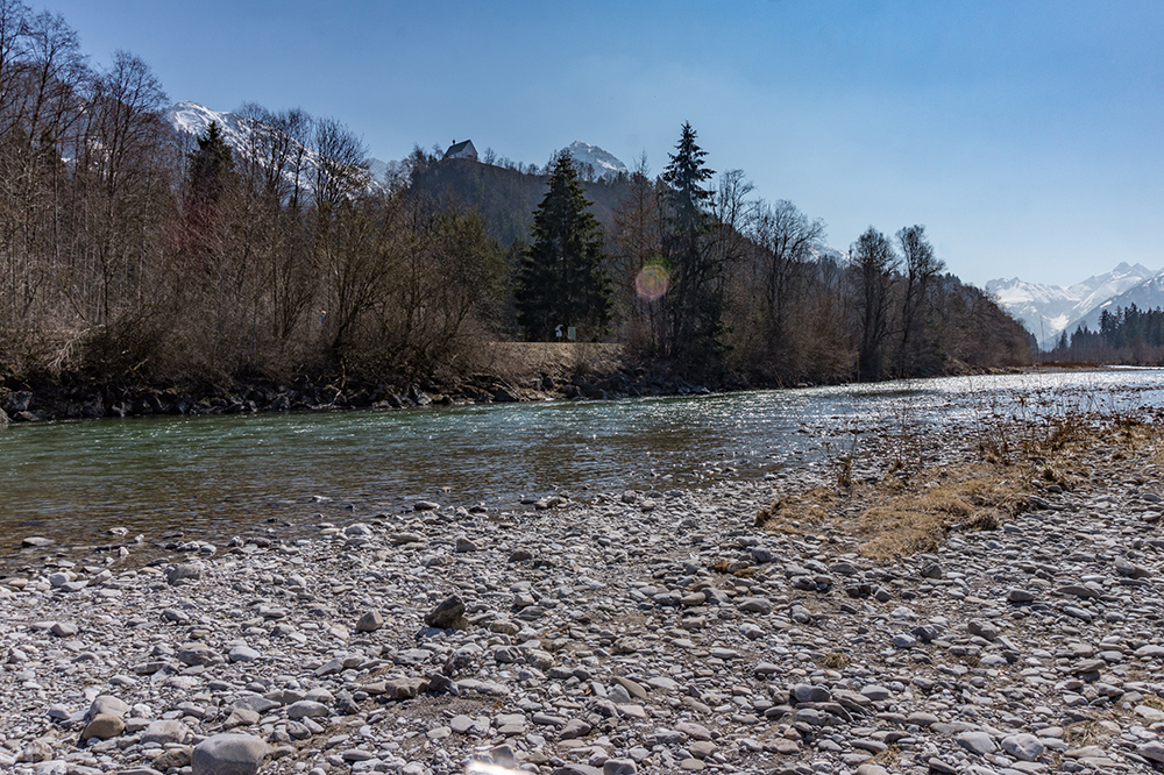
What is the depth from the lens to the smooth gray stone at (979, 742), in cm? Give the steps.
Edges: (955, 739), (996, 745)
True size across the view ≈ 19.5 cm
Apparent size = √((996 - 955)² + (745 - 739)²) = 41 px
Focal length ≈ 620 px
Depth = focal length · true size / apparent size = 620 · 19.5 / 41 = 294.9 cm
